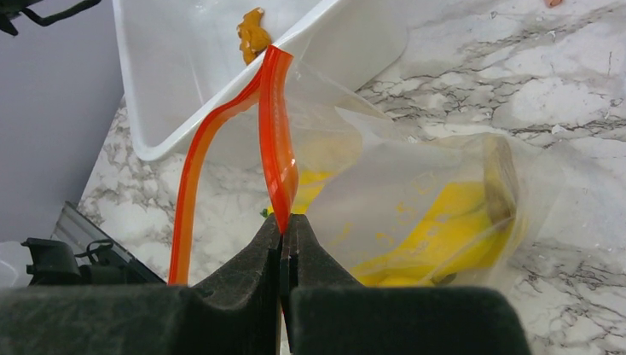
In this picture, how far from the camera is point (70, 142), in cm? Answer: Approx. 71.0 centimeters
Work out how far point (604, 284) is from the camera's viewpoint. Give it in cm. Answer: Approx. 26.8 centimeters
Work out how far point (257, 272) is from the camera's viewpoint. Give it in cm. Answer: Approx. 8.5 centimeters
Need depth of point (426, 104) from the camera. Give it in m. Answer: Approx. 0.376 meters
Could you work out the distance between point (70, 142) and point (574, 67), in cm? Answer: Approx. 80.3 centimeters
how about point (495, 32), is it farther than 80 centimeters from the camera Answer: No
